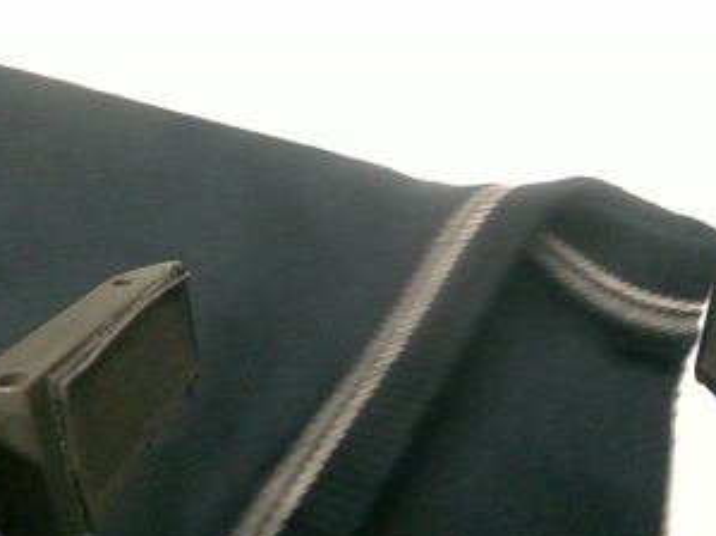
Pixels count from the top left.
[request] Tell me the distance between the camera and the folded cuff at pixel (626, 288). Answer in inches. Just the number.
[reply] 5.2
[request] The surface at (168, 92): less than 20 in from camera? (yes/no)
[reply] yes
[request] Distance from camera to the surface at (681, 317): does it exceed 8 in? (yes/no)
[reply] no
